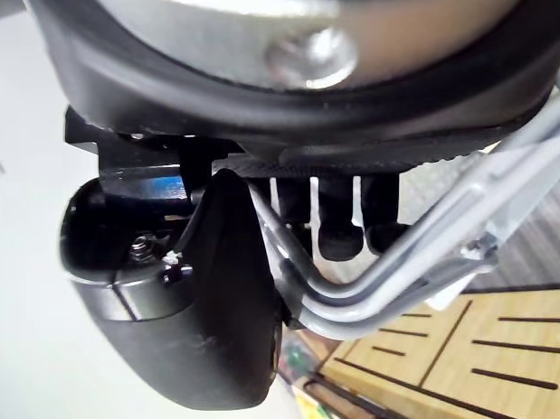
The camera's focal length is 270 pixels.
Operator: Looking at this photo, what's the depth of the spot at pixel (498, 11)?
Options: 2.4 cm | 4.1 cm
Robot: 4.1 cm
Operator: From the camera, how far is the spot at pixel (500, 320)?
Options: 261.7 cm | 138.1 cm | 72.9 cm | 495.8 cm
Robot: 72.9 cm
Operator: Give me the range from the camera to the spot at pixel (524, 63).
Options: 12.0 cm | 4.5 cm | 7.4 cm | 19.6 cm
Robot: 4.5 cm
Operator: At what distance from the camera does the spot at pixel (191, 364) appear?
Options: 6.2 cm | 12.7 cm
Robot: 6.2 cm
